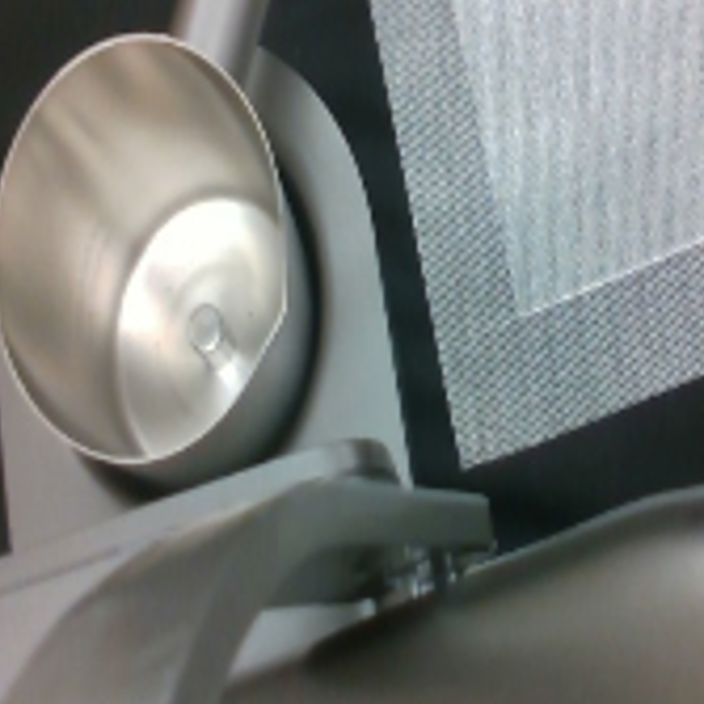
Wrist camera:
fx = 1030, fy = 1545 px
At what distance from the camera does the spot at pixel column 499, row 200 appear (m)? 0.51
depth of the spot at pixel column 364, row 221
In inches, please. 15
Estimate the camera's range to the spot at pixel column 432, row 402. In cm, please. 49
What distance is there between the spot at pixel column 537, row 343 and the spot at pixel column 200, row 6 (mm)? 220
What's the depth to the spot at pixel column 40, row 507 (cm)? 40
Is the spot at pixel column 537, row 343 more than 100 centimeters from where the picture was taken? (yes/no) No.
